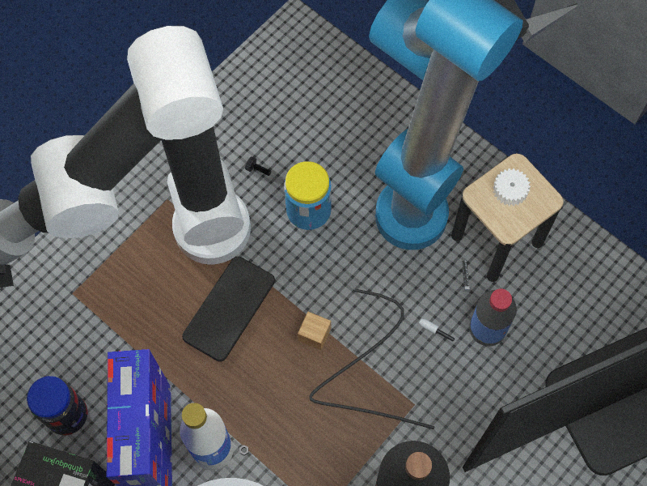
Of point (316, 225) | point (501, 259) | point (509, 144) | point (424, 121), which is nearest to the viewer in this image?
point (424, 121)

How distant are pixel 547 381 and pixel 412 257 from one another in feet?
0.922

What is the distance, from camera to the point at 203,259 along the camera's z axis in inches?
64.20

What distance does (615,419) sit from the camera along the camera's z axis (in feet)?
5.067

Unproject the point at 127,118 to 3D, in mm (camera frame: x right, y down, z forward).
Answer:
(-235, -148, 1255)

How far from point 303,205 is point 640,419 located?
1.935ft

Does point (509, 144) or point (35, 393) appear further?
point (509, 144)

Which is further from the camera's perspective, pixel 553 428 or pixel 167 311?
pixel 167 311

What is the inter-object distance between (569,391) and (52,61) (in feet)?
6.820

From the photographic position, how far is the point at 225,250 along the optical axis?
63.89 inches

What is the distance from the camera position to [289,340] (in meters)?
1.604

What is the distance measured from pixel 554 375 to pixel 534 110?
1.361 metres

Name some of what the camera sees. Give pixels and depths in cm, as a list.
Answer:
- box (137, 420): 135.7 cm
- bolt (255, 166): 169.9 cm

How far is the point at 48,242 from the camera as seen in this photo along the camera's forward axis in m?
1.669

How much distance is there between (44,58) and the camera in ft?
9.414

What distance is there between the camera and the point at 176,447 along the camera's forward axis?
154.4 centimetres

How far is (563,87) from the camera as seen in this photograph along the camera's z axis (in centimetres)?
282.2

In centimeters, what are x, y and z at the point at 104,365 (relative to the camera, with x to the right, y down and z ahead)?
(-33.2, 18.6, 159.2)
